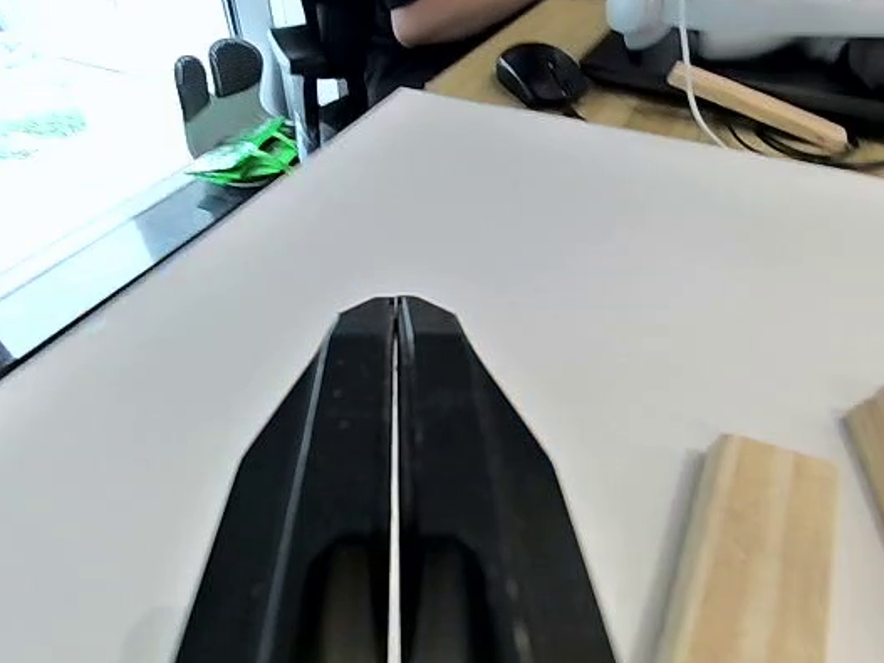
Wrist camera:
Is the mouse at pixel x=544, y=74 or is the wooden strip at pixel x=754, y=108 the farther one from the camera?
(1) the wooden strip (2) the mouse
2
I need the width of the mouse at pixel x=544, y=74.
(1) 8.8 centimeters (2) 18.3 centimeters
1
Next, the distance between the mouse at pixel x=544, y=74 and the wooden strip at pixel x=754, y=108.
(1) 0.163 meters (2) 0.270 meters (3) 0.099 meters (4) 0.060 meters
1
